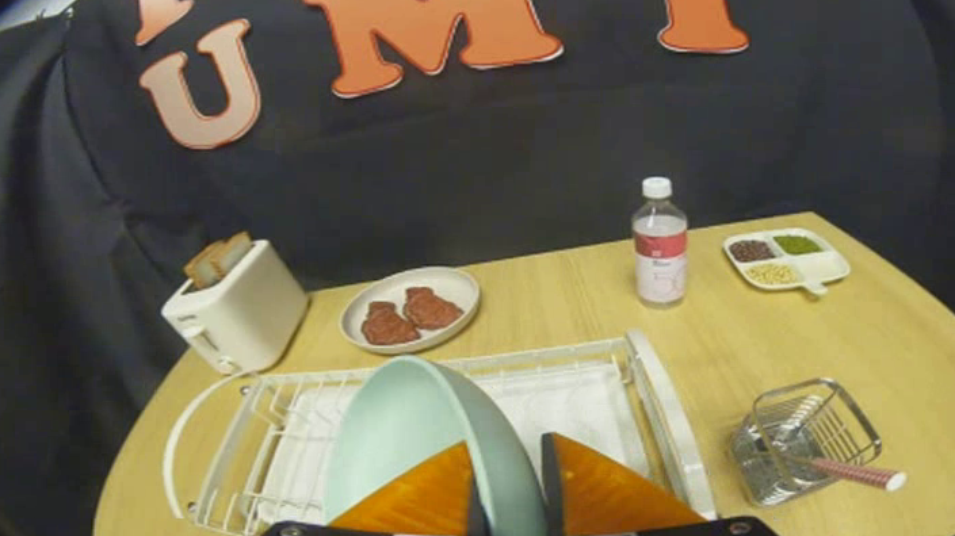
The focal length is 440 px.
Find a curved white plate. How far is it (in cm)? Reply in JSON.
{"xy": [453, 284], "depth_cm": 62.5}
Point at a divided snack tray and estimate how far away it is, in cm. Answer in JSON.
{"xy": [790, 271], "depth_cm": 48.9}
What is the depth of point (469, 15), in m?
0.49
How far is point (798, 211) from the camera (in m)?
0.65
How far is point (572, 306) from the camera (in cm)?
55.1
